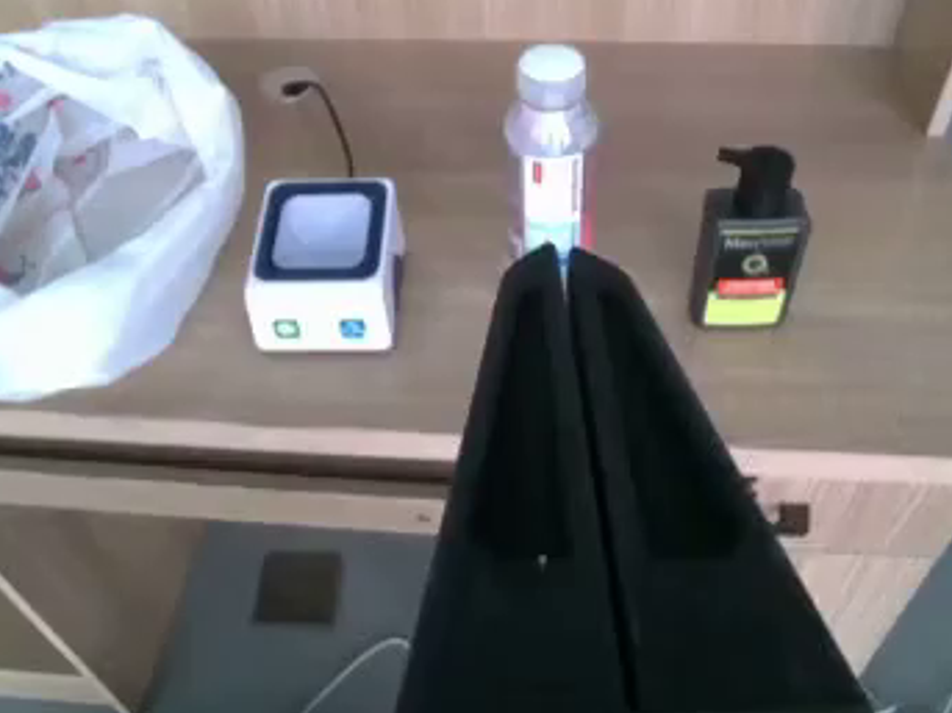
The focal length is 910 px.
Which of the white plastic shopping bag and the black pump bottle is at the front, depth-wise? That would be the black pump bottle.
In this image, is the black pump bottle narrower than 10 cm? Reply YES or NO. YES
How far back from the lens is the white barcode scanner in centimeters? Roughly 61.3 cm.
